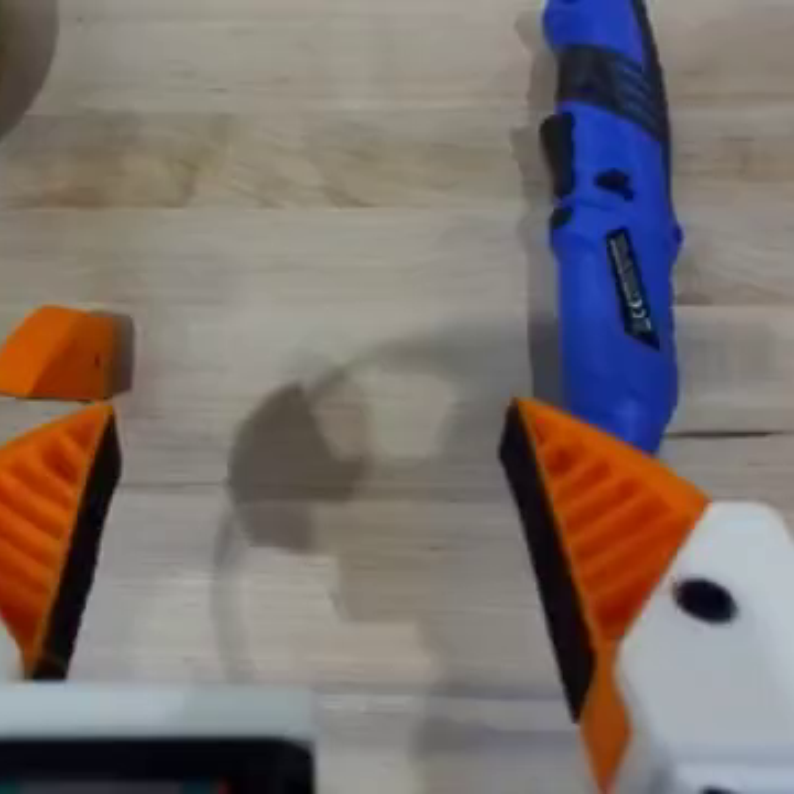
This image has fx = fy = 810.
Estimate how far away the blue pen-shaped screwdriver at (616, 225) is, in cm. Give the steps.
True size: about 5.1 cm
Opposite edges: (551, 231), (676, 220)
Size in pixels = sqrt((676 - 551)^2 + (231 - 220)^2) = 125 px
Depth = focal length * true size / size in pixels = 810 * 5.1 / 125 = 33.0 cm
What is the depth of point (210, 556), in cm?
38.0
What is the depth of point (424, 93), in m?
0.382
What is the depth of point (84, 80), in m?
0.395
